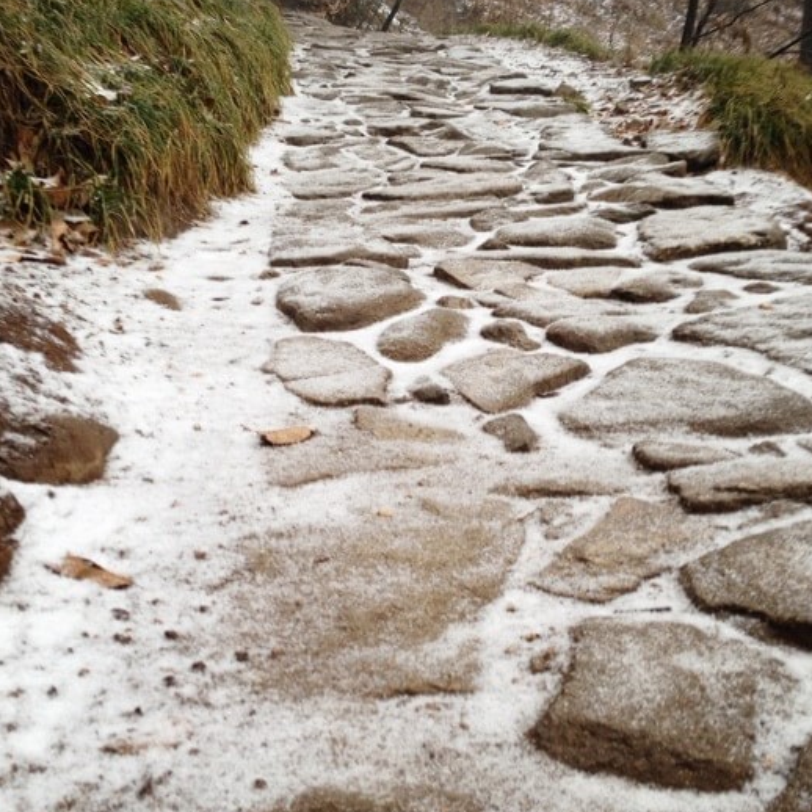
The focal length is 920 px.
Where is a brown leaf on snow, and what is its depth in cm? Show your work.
Location: (90, 572)
Edge pixels: (49, 565), (132, 582)
Size in pixels = √((132 - 49)² + (582 - 565)²) = 85 px
Actual size ≈ 15.0 cm
Distance from the camera = focal length · actual size / size in pixels = 920 · 15.0 / 85 = 162.4 cm
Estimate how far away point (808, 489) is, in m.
1.775
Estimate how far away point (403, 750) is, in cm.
136.3
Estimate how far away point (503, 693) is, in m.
1.443
